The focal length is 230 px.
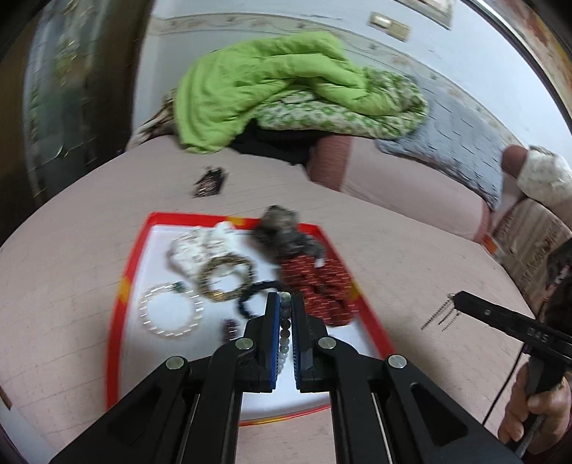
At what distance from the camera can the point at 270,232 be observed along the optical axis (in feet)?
0.937

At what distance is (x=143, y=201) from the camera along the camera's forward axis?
34.3 centimetres

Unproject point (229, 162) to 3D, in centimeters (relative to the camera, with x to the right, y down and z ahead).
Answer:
(-14.6, -18.2, 55.7)

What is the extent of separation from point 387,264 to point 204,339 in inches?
13.31

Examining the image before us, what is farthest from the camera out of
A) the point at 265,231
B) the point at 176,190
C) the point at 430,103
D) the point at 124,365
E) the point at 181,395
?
the point at 430,103

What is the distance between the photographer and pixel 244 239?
32.4 cm

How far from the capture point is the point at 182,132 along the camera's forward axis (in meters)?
0.540

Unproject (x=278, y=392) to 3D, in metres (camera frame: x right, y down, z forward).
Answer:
(-0.007, 0.140, 0.159)

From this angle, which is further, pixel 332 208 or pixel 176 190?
pixel 332 208

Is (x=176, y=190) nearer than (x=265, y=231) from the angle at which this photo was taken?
No

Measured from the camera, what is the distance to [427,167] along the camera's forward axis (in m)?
0.642

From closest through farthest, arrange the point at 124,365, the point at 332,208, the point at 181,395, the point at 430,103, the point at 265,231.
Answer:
the point at 181,395
the point at 124,365
the point at 265,231
the point at 332,208
the point at 430,103

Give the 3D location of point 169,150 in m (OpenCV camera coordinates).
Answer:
(-0.327, -0.234, 0.544)

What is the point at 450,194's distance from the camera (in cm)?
64.7

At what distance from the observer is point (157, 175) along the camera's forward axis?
427mm

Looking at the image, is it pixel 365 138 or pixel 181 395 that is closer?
pixel 181 395

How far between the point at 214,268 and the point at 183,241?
0.182 feet

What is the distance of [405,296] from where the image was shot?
32.5 centimetres

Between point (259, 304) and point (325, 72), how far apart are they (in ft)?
2.198

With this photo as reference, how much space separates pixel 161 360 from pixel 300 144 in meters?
0.666

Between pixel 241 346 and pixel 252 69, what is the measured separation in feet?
2.386

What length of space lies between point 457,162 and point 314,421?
86.3cm

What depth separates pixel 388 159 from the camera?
630 mm
